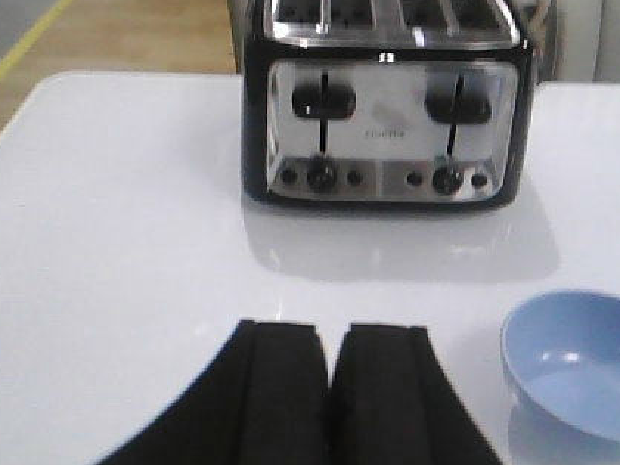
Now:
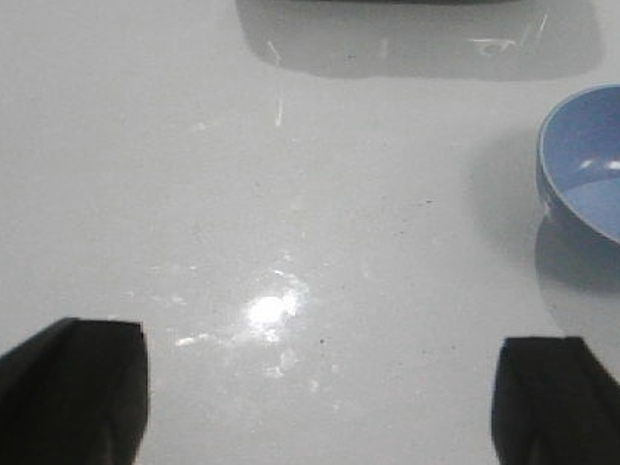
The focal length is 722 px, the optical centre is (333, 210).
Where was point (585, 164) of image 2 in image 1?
[544, 356]
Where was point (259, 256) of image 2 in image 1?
hidden
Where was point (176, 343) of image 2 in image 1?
out of view
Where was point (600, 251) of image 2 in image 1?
[561, 433]
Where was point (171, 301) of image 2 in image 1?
out of view
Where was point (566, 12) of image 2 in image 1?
[523, 227]
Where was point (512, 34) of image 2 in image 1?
[479, 246]
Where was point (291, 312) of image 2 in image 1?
out of view
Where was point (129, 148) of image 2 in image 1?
[150, 347]
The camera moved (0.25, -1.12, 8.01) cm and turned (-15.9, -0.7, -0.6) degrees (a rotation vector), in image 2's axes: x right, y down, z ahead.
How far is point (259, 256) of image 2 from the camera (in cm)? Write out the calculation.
Same point in image 1: hidden, so can't triangulate
Depth ≈ 43.0 cm
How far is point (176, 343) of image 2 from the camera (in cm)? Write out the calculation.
Same point in image 1: out of view, so can't triangulate
Depth ≈ 39.2 cm
